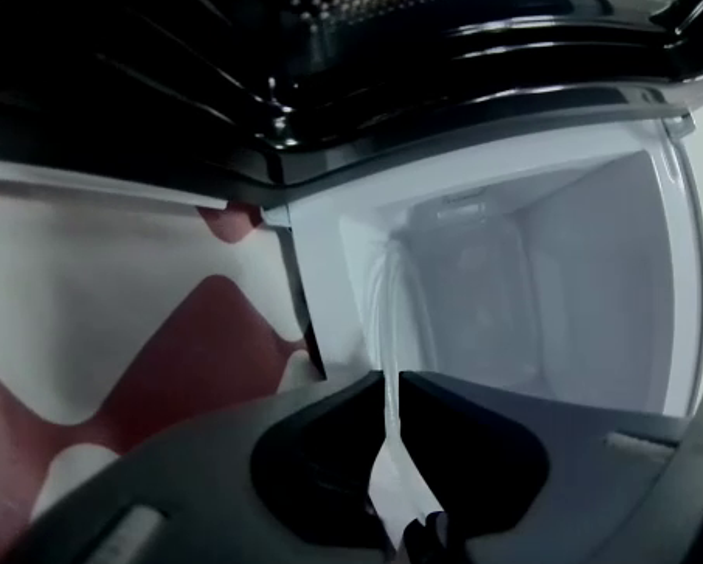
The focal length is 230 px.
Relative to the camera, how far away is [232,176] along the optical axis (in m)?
0.076

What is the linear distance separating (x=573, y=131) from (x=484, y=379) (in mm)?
405

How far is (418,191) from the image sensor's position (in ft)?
0.355

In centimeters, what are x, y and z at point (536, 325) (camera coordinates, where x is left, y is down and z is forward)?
(-30.5, 8.0, 31.8)

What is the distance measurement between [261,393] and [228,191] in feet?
0.318

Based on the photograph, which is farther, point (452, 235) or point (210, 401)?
point (452, 235)

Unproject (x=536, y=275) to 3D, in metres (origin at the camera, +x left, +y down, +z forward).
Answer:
(-0.287, -0.005, 0.298)

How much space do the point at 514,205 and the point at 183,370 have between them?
386 millimetres

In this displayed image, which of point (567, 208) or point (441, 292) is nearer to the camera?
point (567, 208)

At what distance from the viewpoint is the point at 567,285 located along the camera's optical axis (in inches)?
8.98

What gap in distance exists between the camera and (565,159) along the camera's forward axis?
7.6 centimetres

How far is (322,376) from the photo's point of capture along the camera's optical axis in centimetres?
16.3

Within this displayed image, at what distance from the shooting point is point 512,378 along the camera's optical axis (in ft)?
1.120

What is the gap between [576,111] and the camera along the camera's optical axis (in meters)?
0.050

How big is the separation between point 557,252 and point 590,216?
93mm

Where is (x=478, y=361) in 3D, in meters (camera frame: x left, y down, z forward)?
(-0.217, 0.143, 0.363)

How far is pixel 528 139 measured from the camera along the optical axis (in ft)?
0.260

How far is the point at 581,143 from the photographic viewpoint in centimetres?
6.9

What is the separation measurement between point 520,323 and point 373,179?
1.217 feet

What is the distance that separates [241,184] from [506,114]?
10.1 centimetres

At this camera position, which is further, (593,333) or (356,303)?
(593,333)

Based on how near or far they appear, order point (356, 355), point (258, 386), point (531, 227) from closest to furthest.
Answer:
point (258, 386)
point (356, 355)
point (531, 227)

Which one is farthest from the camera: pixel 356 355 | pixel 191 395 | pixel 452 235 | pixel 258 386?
pixel 452 235
